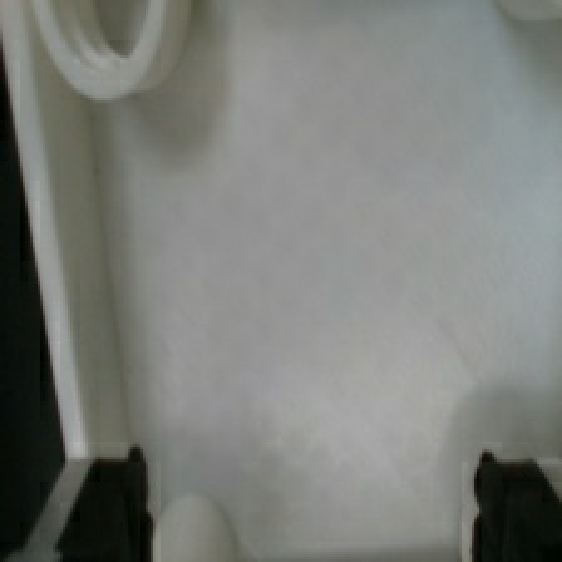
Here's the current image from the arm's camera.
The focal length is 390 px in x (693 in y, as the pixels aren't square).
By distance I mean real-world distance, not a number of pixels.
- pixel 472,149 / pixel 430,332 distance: 35 millimetres.
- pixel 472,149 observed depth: 122 millimetres.
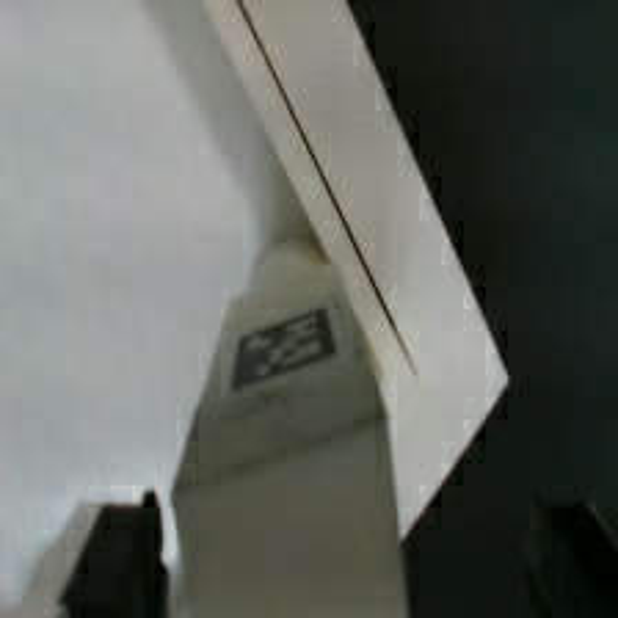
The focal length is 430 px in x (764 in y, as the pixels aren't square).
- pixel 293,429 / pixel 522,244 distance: 120 millimetres.
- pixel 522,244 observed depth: 154 millimetres.
